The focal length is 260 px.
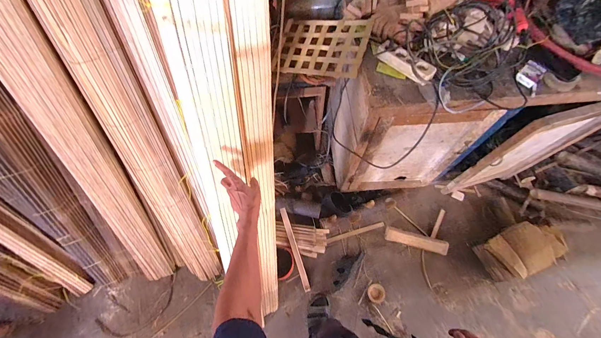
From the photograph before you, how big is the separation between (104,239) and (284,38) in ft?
3.758

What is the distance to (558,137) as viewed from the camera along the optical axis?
1.095 metres

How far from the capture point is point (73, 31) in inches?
24.05

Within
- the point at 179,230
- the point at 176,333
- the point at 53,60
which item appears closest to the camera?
the point at 53,60

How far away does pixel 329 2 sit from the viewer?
1.097 metres

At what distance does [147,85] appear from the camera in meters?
0.773

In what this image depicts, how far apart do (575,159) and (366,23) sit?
1.431 metres

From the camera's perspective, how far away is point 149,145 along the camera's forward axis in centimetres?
82.1

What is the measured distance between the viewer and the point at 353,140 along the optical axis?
1.056m

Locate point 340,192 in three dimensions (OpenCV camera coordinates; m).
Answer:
(0.220, 0.128, 1.436)

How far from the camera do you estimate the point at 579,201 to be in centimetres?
141.5

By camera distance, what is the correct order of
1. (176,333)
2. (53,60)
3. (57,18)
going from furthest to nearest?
(176,333) → (53,60) → (57,18)

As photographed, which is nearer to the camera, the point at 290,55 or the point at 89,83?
the point at 89,83

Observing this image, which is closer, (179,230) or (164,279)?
(179,230)

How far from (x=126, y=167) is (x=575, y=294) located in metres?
2.055

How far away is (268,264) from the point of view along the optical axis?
3.504 feet

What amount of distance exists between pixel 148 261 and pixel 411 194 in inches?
54.73

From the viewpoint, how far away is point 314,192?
150.6 centimetres

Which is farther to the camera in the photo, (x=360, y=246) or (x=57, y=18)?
(x=360, y=246)

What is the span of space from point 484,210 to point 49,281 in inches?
86.39

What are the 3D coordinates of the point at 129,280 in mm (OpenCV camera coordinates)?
(-848, 551, 1308)

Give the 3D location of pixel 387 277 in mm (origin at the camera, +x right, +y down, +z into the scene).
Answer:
(443, 552, 1342)

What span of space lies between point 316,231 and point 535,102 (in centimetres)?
100.0
